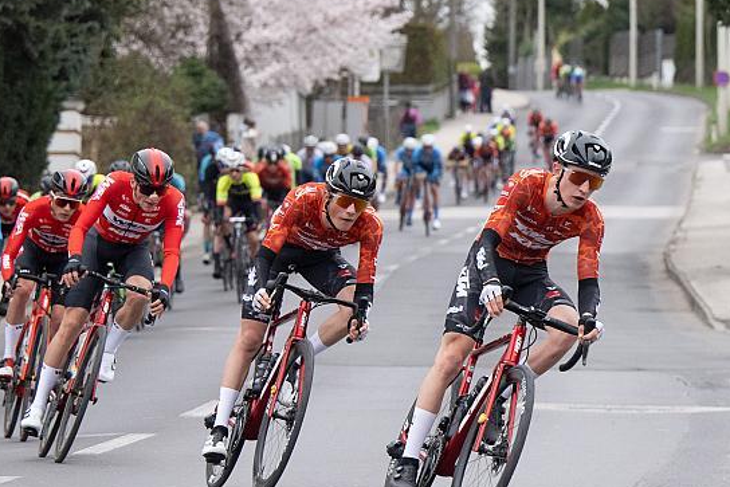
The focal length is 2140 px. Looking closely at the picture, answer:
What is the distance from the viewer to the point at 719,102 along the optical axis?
6937cm

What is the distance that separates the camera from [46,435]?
12.6 meters

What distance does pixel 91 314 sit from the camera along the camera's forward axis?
12.7 meters

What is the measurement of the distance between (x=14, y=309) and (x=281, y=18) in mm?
43843

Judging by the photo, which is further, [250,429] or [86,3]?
[86,3]

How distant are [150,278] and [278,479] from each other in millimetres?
2508

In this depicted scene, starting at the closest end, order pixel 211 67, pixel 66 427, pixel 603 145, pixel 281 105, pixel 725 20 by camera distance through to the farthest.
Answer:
pixel 603 145
pixel 66 427
pixel 725 20
pixel 211 67
pixel 281 105

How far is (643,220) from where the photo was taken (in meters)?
46.3

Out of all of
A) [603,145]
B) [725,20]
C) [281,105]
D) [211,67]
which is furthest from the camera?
[281,105]

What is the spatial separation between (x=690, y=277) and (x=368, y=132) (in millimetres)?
44006

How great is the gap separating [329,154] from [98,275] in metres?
24.2

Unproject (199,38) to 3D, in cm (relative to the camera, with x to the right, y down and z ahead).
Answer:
(-438, -543, 5649)

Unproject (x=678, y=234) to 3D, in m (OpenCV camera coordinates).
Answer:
(5.91, -0.18, 40.36)

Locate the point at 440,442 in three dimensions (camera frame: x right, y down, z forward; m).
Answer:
(0.34, 0.88, 9.52)

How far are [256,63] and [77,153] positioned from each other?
18430 millimetres

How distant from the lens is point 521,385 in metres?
9.04

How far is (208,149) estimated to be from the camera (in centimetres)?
3549

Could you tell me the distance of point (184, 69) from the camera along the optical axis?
2095 inches

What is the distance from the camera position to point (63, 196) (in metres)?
14.6

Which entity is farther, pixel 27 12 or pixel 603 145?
pixel 27 12

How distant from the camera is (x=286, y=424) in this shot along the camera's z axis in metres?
10.6

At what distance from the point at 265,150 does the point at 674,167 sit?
121 ft

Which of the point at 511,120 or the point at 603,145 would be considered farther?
the point at 511,120
